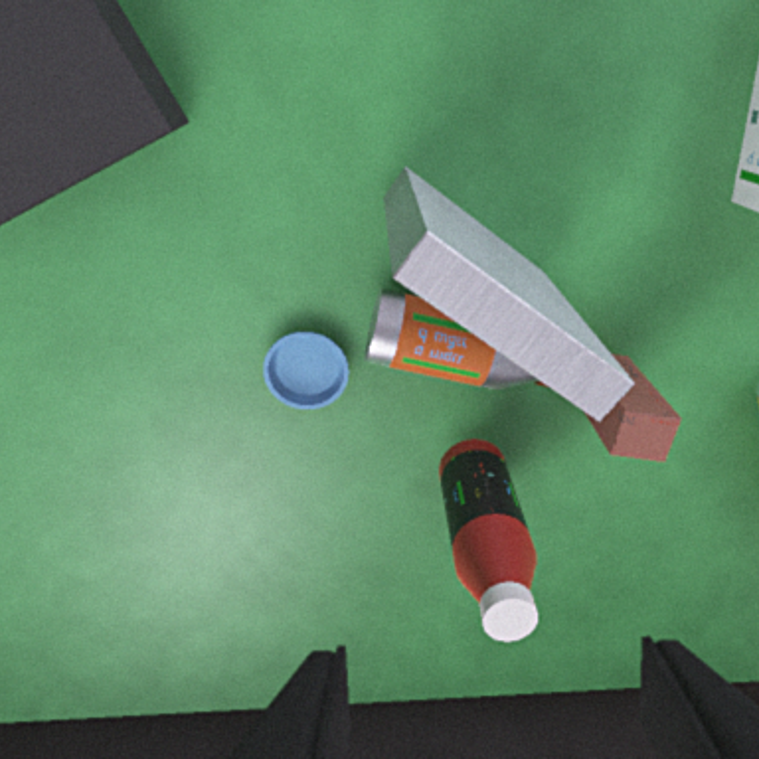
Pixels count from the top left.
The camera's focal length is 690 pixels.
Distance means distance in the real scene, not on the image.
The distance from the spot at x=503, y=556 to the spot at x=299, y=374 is 0.18 metres.
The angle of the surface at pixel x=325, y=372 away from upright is 89°.
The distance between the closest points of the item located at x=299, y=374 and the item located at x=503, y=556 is 0.09 metres.
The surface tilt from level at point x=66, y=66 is 0°.
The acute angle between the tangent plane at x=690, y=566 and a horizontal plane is 0°.
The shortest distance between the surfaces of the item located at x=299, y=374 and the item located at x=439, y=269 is 0.09 metres.
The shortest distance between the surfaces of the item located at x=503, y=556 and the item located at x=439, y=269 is 0.11 metres.
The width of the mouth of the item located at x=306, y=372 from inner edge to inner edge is 0.05 metres.
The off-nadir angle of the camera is 25°.
